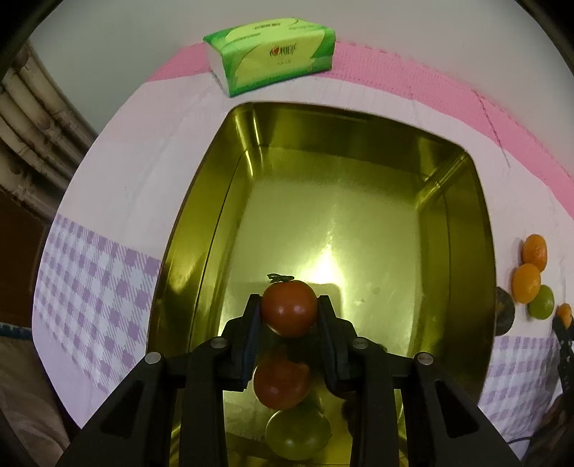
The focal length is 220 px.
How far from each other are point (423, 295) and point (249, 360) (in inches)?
4.75

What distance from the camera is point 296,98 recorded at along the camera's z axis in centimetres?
19.3

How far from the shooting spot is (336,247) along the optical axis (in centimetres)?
14.1

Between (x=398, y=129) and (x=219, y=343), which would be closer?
(x=219, y=343)

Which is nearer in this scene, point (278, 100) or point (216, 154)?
point (216, 154)

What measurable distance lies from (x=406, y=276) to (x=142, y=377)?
0.154 metres

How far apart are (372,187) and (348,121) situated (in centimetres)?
5.3

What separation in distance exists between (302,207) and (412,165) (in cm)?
9.5

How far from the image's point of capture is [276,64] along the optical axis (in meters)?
0.178

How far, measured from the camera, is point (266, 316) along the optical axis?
0.356 ft

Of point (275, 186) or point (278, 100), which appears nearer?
point (275, 186)

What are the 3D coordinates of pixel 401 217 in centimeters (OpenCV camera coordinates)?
(8.2, -1.9, 14.6)

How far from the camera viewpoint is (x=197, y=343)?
0.401 feet

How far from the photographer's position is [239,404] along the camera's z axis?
0.369 ft

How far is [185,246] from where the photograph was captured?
108mm

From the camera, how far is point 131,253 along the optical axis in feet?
0.476

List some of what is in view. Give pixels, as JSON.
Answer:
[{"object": "tin", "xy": [482, 230]}]

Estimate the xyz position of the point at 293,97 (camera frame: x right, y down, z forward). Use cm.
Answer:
(0.5, -15.1, 19.4)
